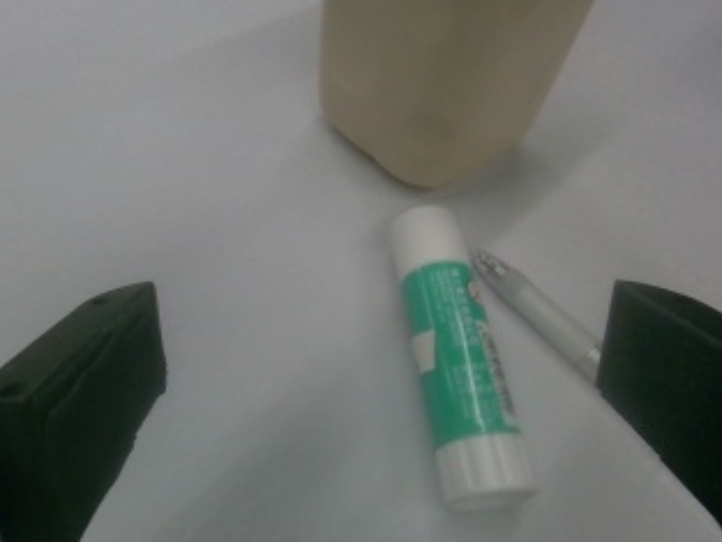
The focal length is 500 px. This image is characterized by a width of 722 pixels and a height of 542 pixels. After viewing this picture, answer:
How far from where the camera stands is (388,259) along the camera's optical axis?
19.7cm

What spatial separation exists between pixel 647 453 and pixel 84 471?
16.6cm

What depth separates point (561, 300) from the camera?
0.196 metres

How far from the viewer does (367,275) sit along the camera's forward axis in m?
0.191

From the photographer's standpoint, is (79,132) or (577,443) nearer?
(577,443)

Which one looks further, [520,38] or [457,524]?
[520,38]

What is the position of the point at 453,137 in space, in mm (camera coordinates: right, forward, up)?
(34, 189, 50)

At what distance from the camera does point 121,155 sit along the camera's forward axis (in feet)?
0.693

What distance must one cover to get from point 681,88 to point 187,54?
0.919 ft

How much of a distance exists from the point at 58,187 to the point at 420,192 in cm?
15.1

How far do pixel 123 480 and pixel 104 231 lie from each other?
9.5cm

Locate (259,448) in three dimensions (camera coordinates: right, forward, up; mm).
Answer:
(-31, 148, -53)

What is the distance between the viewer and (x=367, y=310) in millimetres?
182

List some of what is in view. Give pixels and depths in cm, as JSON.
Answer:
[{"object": "glue stick", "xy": [457, 370], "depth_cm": 14.5}]

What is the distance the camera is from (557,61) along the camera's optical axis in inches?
7.85

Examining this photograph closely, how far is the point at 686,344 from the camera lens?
0.078 metres

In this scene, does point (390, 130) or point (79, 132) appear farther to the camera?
point (79, 132)

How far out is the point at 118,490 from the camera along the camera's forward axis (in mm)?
136
